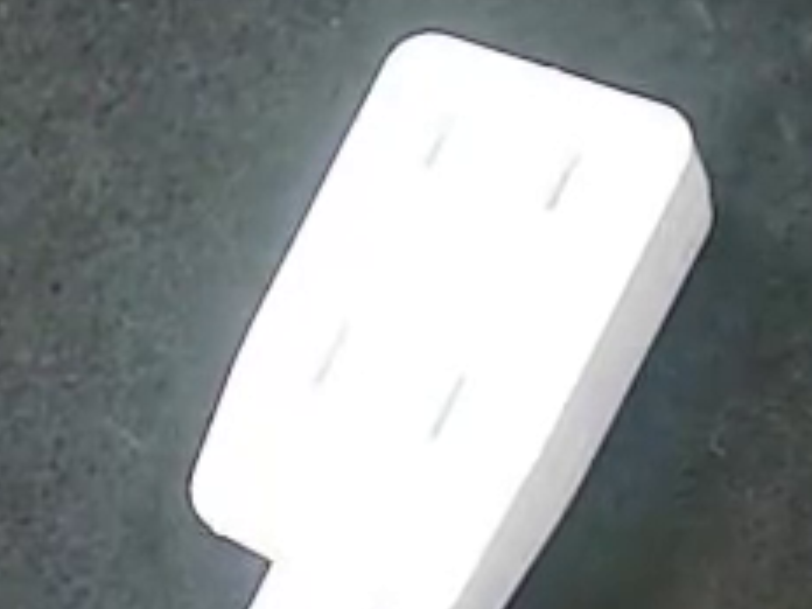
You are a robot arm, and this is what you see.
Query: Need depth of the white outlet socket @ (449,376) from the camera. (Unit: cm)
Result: 13.6 centimetres
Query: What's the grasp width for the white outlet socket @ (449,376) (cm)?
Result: 3.2 centimetres
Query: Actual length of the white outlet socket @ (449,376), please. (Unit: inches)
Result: 1.9 inches
